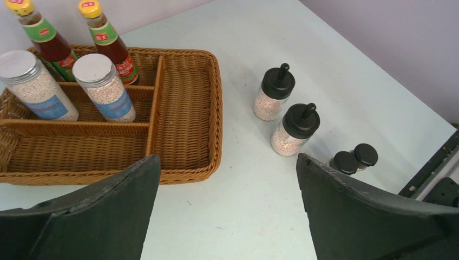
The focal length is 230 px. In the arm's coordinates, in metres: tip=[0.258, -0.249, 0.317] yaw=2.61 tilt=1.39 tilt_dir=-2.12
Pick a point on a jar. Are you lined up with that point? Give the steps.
Jar: pixel (29, 81)
Going straight down, the gripper lands at: (212, 223)
Gap right in the picture: about -0.287 m
Gap up in the picture: about 0.177 m
Picture right, in the arm's axes = (cos(yaw), sin(yaw)) = (cos(2.61), sin(2.61)) = (-0.862, 0.507)
Picture up, in the arm's axes = (-sin(yaw), cos(yaw)) = (-0.507, -0.862)
Move = gap right * picture right + gap up * picture up = -0.287 * (-0.862, 0.507) + 0.177 * (-0.507, -0.862) = (0.158, -0.298) m
Goal = tip + move = (0.258, -0.249) + (0.158, -0.298) = (0.416, -0.547) m
Distance to move = sqrt(0.158^2 + (-0.298)^2) = 0.337 m
Lined up (within 0.02 m)? 0.337 >= 0.02, so no
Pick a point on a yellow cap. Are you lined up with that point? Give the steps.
Yellow cap: pixel (93, 12)
Going straight down, the gripper lands at: (212, 223)
Gap right in the picture: about -0.204 m
Gap up in the picture: about 0.279 m
Picture right, in the arm's axes = (cos(yaw), sin(yaw)) = (cos(2.61), sin(2.61)) = (-0.862, 0.507)
Picture up, in the arm's axes = (-sin(yaw), cos(yaw)) = (-0.507, -0.862)
Move = gap right * picture right + gap up * picture up = -0.204 * (-0.862, 0.507) + 0.279 * (-0.507, -0.862) = (0.034, -0.344) m
Goal = tip + move = (0.258, -0.249) + (0.034, -0.344) = (0.292, -0.593) m
Distance to move = sqrt(0.034^2 + (-0.344)^2) = 0.346 m
Lined up (within 0.02 m)? 0.346 >= 0.02, so no
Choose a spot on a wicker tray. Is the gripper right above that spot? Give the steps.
Wicker tray: pixel (56, 153)
Going straight down, the gripper lands at: (212, 223)
Gap right in the picture: about -0.298 m
Gap up in the picture: about 0.117 m
Picture right, in the arm's axes = (cos(yaw), sin(yaw)) = (cos(2.61), sin(2.61)) = (-0.862, 0.507)
Picture up, in the arm's axes = (-sin(yaw), cos(yaw)) = (-0.507, -0.862)
Move = gap right * picture right + gap up * picture up = -0.298 * (-0.862, 0.507) + 0.117 * (-0.507, -0.862) = (0.198, -0.252) m
Goal = tip + move = (0.258, -0.249) + (0.198, -0.252) = (0.456, -0.501) m
Distance to move = sqrt(0.198^2 + (-0.252)^2) = 0.320 m
Lined up (within 0.02 m)? 0.320 >= 0.02, so no
